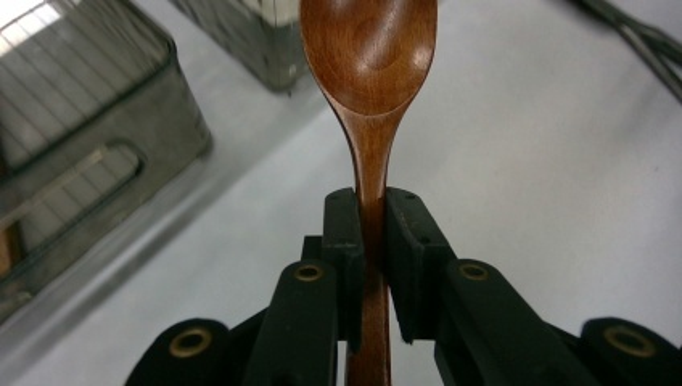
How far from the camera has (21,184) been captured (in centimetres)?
10.5

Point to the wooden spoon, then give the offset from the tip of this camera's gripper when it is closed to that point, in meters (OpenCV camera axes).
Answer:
(369, 55), offset (-0.002, -0.043, -0.024)

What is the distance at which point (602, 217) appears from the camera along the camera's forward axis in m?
0.211

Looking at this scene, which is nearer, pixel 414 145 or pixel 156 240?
pixel 156 240

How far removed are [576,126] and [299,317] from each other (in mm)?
242

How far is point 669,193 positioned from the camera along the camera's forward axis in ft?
0.729

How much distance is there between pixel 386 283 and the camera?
0.093m

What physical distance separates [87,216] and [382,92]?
0.133 meters

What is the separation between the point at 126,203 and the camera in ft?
0.528

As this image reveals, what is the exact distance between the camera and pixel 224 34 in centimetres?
18.7

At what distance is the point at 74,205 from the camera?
16.9 cm

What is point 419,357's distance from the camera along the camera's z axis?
6.94 inches

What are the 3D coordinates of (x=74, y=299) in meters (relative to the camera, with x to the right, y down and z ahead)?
(-0.125, 0.050, 0.162)

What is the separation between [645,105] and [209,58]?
28.9 centimetres

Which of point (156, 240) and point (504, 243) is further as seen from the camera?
point (504, 243)

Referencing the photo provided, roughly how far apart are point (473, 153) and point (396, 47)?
13.8 centimetres

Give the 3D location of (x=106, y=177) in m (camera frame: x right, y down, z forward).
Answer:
(-0.118, -0.008, 0.175)

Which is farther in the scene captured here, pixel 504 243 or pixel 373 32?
pixel 504 243
